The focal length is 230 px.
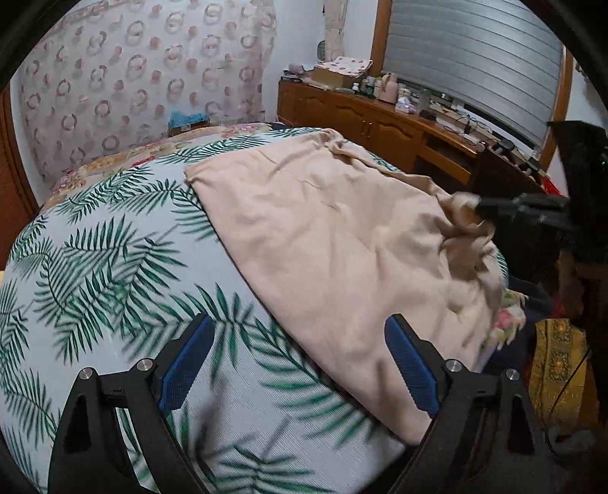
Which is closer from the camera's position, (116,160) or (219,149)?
(219,149)

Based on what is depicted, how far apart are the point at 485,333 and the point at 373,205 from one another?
16.2 centimetres

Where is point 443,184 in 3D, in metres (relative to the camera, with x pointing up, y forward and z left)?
(0.410, 1.109, -0.827)

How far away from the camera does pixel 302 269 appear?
0.18 meters

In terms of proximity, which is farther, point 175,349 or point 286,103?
point 286,103

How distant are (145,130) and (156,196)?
177.1 cm

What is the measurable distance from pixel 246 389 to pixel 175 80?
79.61 inches

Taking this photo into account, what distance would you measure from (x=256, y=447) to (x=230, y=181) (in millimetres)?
254

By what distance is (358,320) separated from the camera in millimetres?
148

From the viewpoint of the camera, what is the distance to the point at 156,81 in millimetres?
1150

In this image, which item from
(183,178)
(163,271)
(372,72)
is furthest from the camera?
(372,72)

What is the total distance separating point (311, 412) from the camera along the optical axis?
0.12m

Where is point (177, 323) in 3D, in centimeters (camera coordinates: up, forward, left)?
(-4.7, 14.6, 8.5)

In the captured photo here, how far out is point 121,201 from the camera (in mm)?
231

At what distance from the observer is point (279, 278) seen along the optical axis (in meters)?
0.18

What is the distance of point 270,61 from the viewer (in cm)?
150.1

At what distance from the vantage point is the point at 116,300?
0.15m
